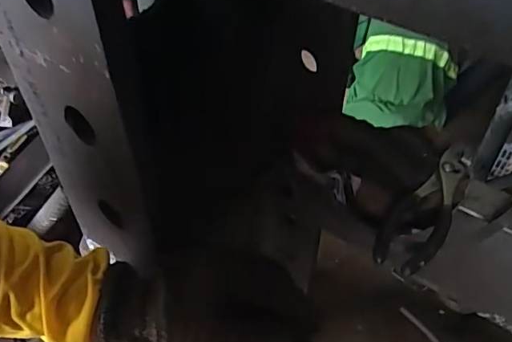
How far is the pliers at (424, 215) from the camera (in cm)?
47.7
